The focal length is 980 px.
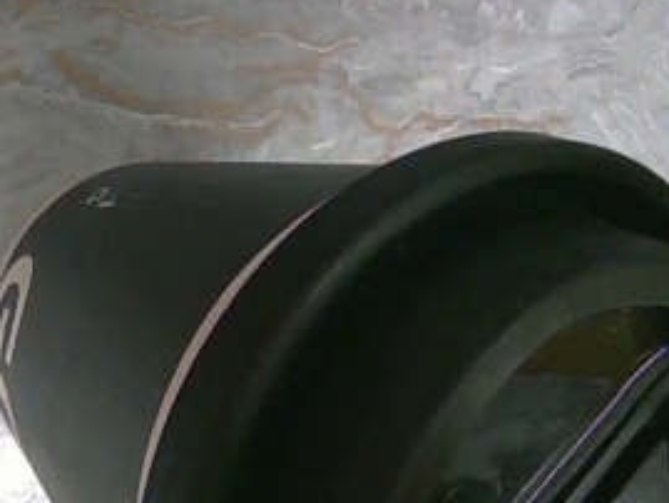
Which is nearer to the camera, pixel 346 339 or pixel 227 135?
pixel 346 339

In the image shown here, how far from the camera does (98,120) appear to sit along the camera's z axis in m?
0.190

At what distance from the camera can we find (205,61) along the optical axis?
0.659 feet

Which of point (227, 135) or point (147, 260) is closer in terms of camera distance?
point (147, 260)

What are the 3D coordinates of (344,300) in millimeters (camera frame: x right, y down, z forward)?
(1, 5, 93)

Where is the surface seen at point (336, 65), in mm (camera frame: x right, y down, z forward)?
(0, -42, 221)

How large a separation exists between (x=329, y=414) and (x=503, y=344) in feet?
0.056

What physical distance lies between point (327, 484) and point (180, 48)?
13.0 centimetres

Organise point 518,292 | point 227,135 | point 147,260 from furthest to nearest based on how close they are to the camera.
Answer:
point 227,135, point 147,260, point 518,292

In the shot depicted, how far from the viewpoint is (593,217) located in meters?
0.111

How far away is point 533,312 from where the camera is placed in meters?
0.091

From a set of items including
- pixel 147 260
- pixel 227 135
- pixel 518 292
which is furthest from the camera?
pixel 227 135

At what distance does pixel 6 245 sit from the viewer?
18.3 centimetres

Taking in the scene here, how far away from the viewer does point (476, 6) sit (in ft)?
0.794

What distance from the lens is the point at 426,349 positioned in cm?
8.9

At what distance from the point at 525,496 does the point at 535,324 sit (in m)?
0.020

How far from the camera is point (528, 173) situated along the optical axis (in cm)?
10.5

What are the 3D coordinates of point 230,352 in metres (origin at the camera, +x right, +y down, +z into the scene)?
(-0.010, 0.009, 0.091)

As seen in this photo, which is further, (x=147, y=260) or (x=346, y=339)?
(x=147, y=260)

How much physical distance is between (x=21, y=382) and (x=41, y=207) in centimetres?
4.3

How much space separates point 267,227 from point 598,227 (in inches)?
1.42

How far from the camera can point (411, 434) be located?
0.280 ft
